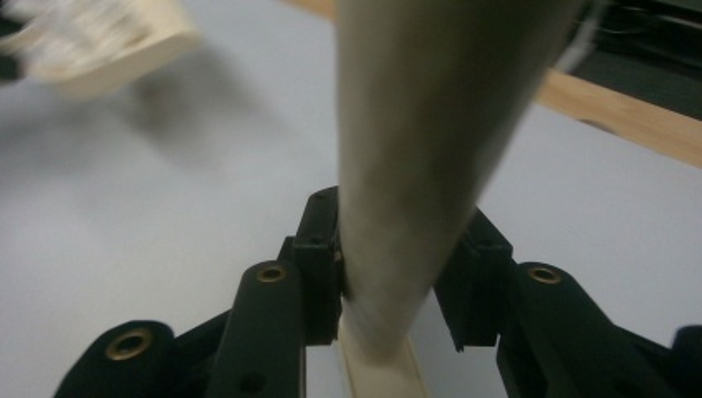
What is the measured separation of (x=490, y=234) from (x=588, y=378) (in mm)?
37

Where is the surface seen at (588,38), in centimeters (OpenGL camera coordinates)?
(102.6, 68.7, -153.8)

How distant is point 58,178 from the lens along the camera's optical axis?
296 mm

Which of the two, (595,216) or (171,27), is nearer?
(171,27)

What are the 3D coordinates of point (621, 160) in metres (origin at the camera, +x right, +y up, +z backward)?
(0.221, 0.031, -0.291)

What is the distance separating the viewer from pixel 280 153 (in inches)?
12.03

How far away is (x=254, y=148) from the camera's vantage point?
1.017 ft

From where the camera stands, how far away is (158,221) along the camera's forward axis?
0.266m

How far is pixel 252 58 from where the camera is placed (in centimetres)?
39.7

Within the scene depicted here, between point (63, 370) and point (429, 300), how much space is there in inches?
8.57

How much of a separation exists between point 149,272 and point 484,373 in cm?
21.8

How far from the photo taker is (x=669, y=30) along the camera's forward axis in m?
1.559

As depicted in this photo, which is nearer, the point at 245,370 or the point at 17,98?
the point at 245,370

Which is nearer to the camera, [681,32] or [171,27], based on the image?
[171,27]

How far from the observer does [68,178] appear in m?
0.295

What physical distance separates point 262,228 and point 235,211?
2.7 cm

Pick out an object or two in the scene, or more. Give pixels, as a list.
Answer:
- beige tapered brush handle [423,150]

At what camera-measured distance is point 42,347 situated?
0.213m
